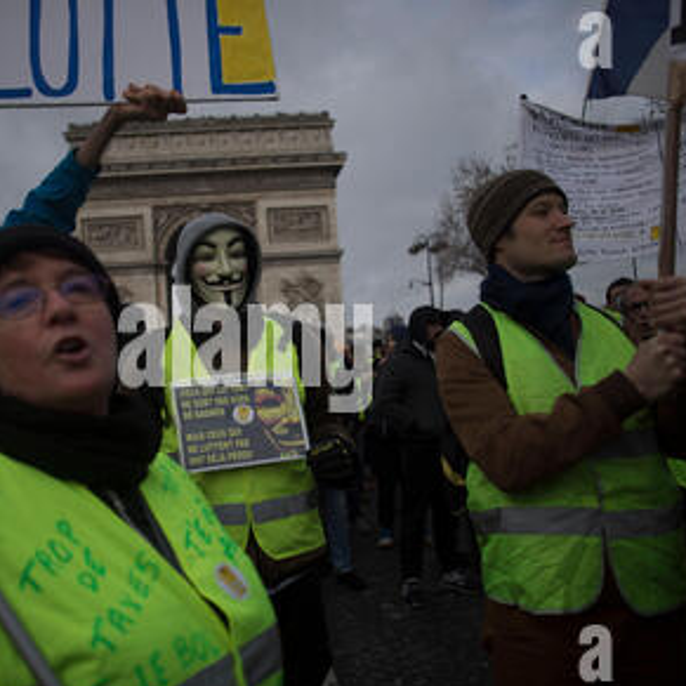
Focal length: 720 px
farther-by pixel <640, 55> vs the man in grey beanie at <574, 463> (centimetres): 34
greater camera distance (the blue scarf at <533, 305>, the yellow vest with black text at <114, 592>): blue scarf
line length the blue scarf at <533, 305> to the yellow vest with black text at <114, 592> (centimetres): 126
pixel <651, 489> z distance from camera (centimetres): 161
closer: pixel <555, 442> or pixel <62, 286>: pixel <62, 286>
d(pixel <640, 55>, pixel <555, 442>) (centimetres): 111
